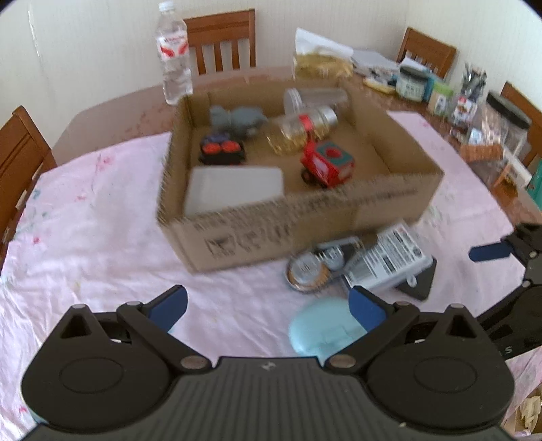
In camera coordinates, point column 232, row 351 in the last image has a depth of one hundred eighty-three millimetres.
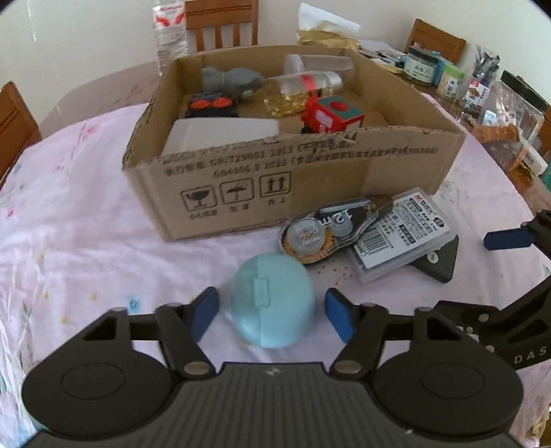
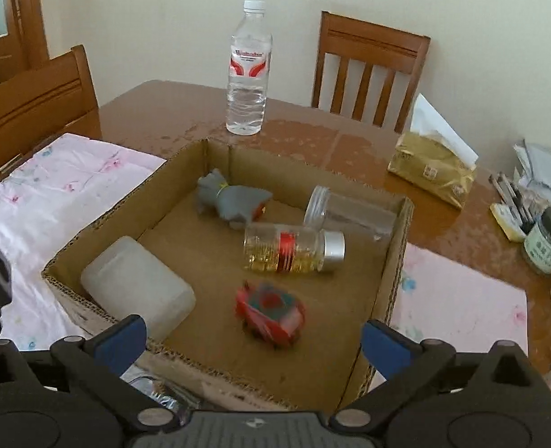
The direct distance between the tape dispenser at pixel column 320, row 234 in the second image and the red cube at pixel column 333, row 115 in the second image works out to ninety-four millimetres.
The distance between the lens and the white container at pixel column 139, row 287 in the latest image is two hundred forty-five millimetres.
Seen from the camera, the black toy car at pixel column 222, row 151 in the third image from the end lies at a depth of two hundred fifty-nine millimetres.
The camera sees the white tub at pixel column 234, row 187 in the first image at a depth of two hundred thirteen millimetres.
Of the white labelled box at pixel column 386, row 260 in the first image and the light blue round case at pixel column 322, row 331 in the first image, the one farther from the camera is the white labelled box.
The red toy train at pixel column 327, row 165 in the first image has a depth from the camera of two hundred twenty-two millimetres.
